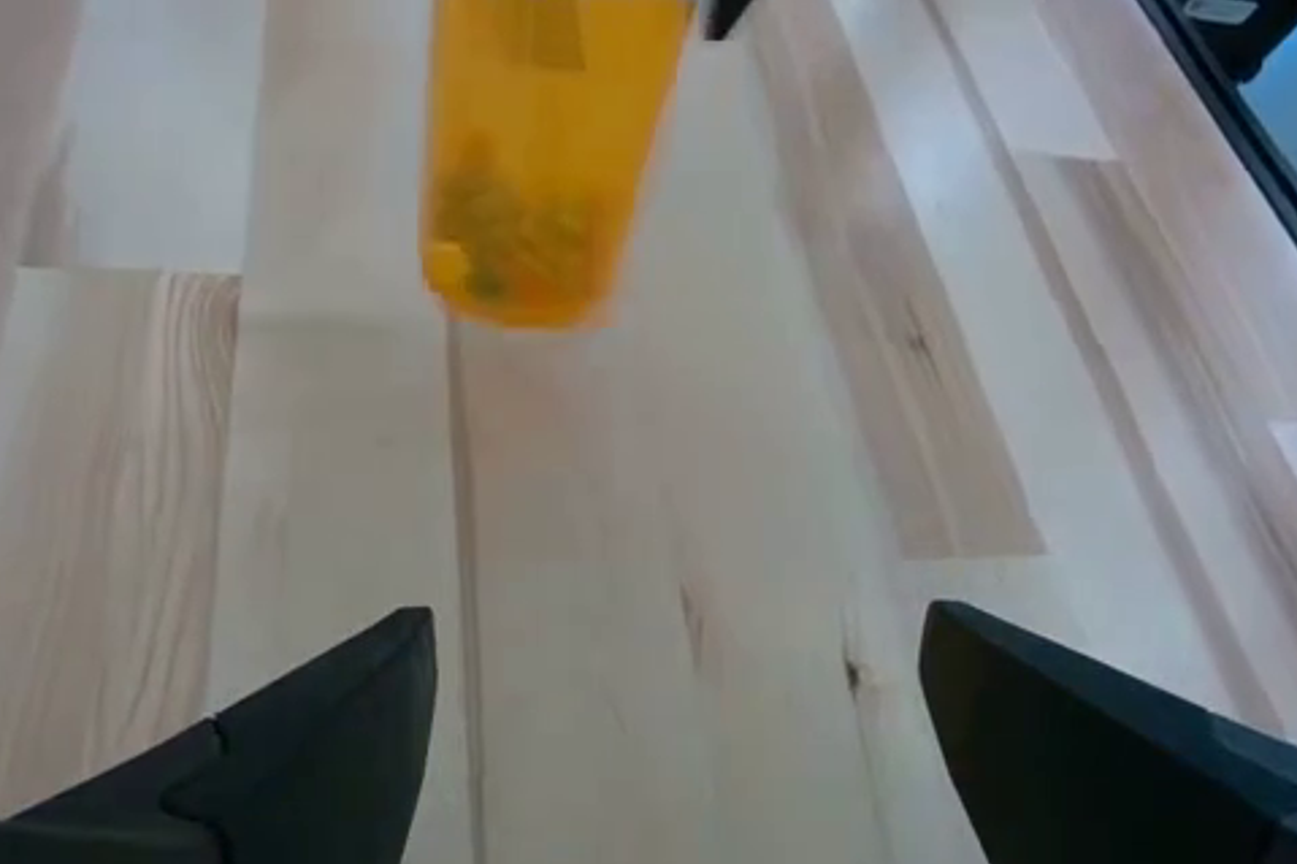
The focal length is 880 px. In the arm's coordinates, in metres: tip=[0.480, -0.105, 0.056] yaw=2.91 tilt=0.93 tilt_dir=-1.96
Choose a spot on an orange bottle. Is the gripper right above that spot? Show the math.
Orange bottle: pixel (551, 63)
Where the gripper would land: (592, 764)
Error right in the picture: about -0.023 m
Error up in the picture: about 0.080 m
Picture right, in the arm's axes = (cos(yaw), sin(yaw)) = (cos(2.91), sin(2.91)) = (-0.973, 0.230)
Picture up, in the arm's axes = (-sin(yaw), cos(yaw)) = (-0.230, -0.973)
Move = error right * picture right + error up * picture up = -0.023 * (-0.973, 0.230) + 0.080 * (-0.230, -0.973) = (0.004, -0.083) m
Goal = tip + move = (0.480, -0.105) + (0.004, -0.083) = (0.484, -0.188) m
Distance to move = sqrt(0.004^2 + (-0.083)^2) = 0.083 m
Lined up (within 0.02 m)? 0.083 >= 0.02, so no
